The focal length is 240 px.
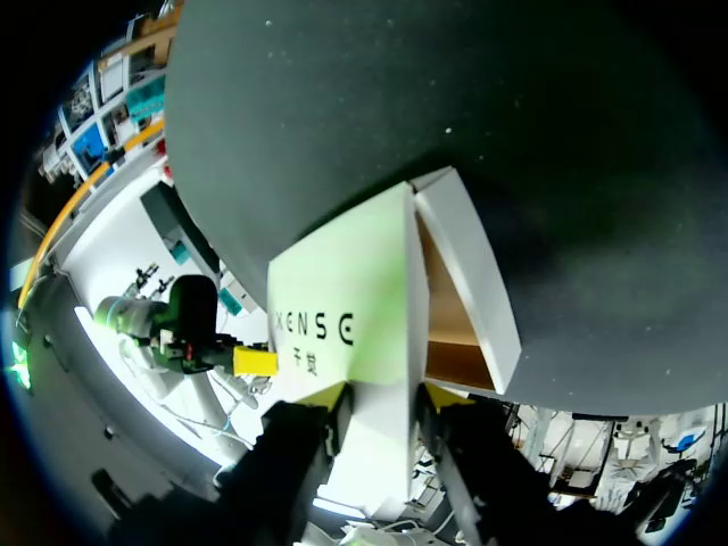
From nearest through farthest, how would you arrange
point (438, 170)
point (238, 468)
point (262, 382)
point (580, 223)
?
point (238, 468), point (580, 223), point (438, 170), point (262, 382)

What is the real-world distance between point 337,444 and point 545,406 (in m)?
0.24

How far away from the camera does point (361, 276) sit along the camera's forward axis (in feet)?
0.35

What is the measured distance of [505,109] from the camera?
0.07 m

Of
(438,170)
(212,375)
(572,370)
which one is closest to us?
(438,170)

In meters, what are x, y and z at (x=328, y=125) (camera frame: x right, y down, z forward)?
(-0.033, -0.103, 0.119)

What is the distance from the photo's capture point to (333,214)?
18.0 centimetres

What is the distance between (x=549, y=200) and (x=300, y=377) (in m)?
0.19

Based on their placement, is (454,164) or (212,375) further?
(212,375)

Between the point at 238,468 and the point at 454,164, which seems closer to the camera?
the point at 238,468

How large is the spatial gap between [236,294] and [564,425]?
3.86m

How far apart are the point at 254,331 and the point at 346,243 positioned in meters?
3.16

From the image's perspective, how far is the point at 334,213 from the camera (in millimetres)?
178

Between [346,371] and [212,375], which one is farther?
[212,375]

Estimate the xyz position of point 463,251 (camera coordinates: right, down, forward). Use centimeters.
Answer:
(3.7, -1.8, 10.1)

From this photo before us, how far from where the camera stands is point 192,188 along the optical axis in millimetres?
370

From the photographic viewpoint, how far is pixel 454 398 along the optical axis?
0.274 feet

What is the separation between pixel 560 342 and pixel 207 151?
44.8 centimetres

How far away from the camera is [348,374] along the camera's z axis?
115mm

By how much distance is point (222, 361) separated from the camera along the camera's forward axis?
181mm

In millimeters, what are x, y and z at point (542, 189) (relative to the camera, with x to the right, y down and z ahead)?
(72, -46, 81)

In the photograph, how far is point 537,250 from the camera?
0.339 feet
